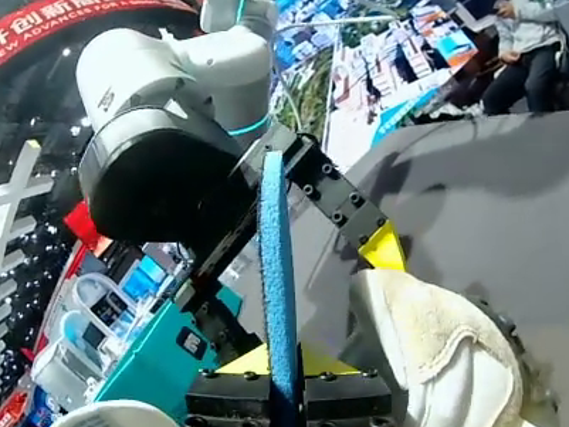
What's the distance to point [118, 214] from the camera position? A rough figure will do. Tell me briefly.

That's 128 millimetres.

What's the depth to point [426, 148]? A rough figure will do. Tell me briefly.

It's roughly 493 millimetres from the lens.

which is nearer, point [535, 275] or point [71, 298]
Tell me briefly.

Closer: point [535, 275]

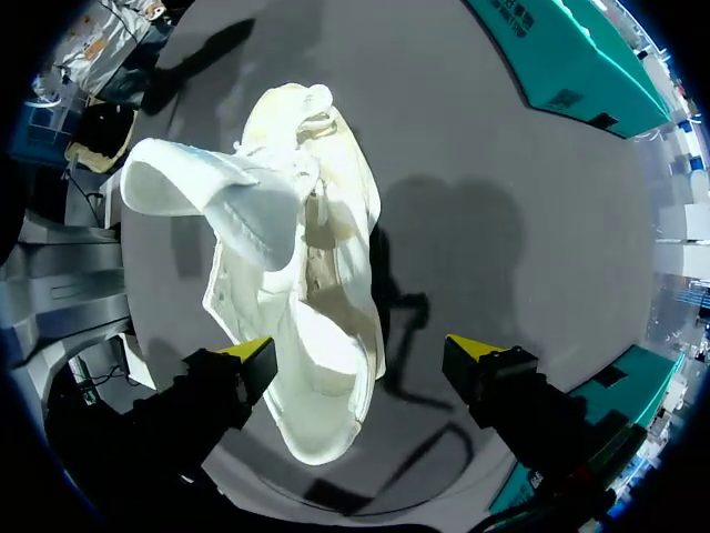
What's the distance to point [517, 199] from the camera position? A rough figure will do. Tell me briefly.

That's 197 millimetres.

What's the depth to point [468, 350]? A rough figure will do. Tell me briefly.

It's roughly 85 millimetres from the lens.

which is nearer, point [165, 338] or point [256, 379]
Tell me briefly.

Closer: point [256, 379]

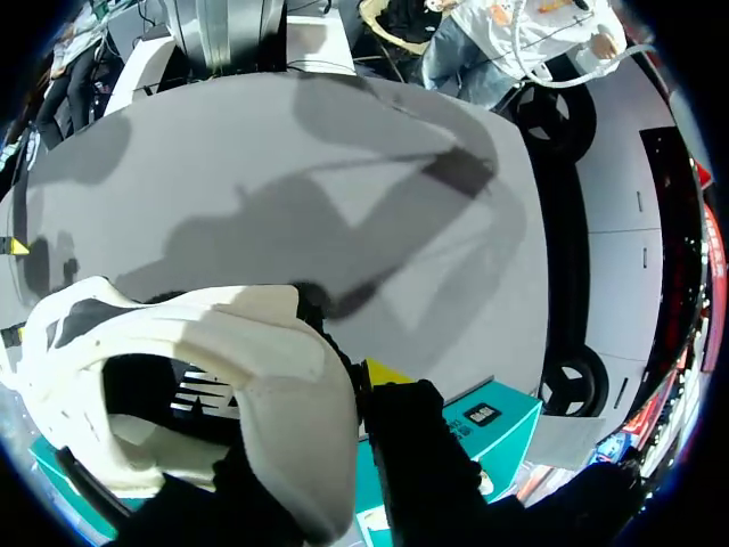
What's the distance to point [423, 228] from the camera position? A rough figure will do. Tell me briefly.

That's 359 millimetres.

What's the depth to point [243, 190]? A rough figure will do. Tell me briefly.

It's roughly 272 millimetres from the lens.

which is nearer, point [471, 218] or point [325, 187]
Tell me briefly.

Closer: point [325, 187]

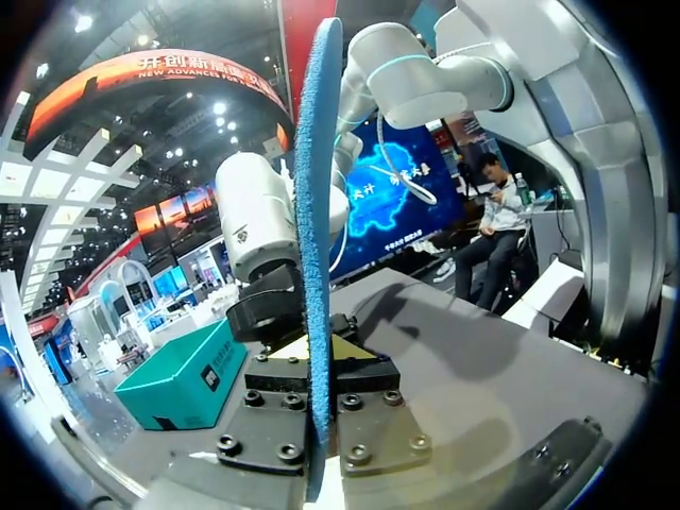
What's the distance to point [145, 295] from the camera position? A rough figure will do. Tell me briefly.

That's 4198 millimetres.

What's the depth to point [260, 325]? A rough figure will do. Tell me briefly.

It's roughly 165 millimetres from the lens.

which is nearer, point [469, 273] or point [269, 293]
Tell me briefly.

Closer: point [269, 293]

